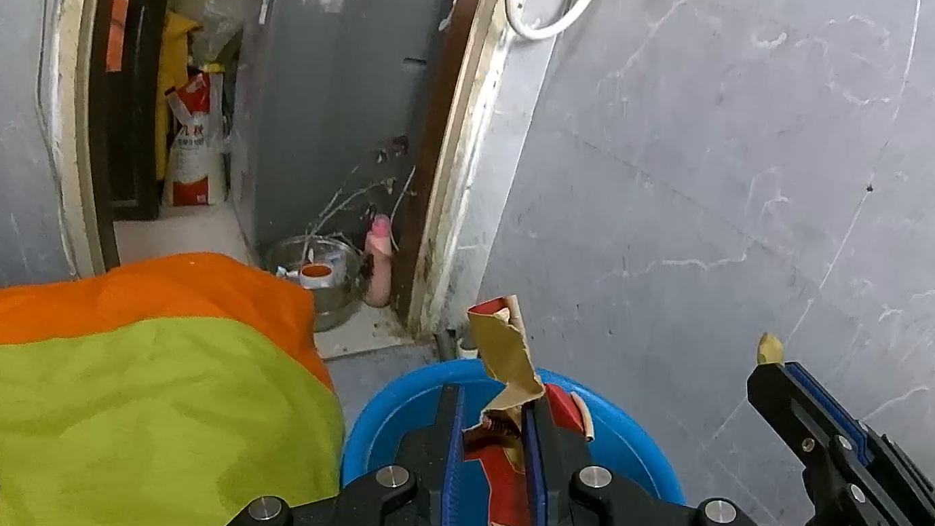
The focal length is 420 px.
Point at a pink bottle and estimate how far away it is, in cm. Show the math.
Pixel: (378, 267)
Edge pixels: (378, 307), (380, 214)
Span in pixels = sqrt((380 - 378)**2 + (307 - 214)**2) = 93 px
Physical span ~ 23.8 cm
Distance = focal length * physical span / span in pixels = 420 * 23.8 / 93 = 107.5 cm
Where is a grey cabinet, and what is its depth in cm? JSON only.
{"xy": [345, 104], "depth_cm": 92.1}
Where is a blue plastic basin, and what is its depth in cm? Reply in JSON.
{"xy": [630, 444], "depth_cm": 35.1}
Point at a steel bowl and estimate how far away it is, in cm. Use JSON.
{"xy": [317, 274], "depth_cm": 92.2}
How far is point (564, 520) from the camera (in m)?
0.066
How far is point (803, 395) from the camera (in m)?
0.113
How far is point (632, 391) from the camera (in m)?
0.662
